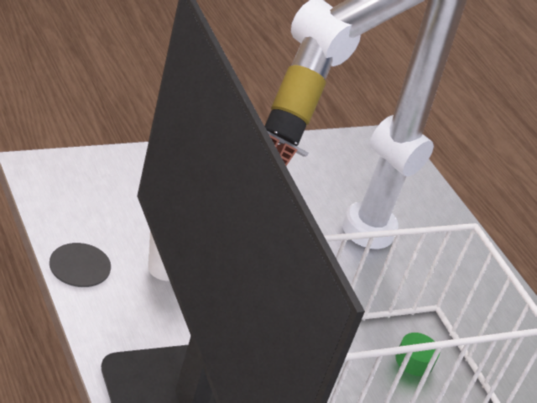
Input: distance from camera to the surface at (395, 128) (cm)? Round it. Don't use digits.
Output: one hundred seventy-four centimetres
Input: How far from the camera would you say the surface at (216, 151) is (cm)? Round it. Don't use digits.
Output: one hundred thirty centimetres
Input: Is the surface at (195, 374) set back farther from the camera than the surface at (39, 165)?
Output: nope
